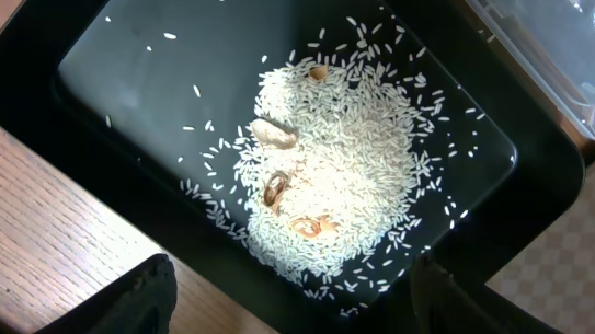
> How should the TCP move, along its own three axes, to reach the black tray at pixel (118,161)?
3.9 inches to the left, 1.1 inches down, 4.4 inches forward
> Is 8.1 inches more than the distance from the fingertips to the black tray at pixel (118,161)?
yes
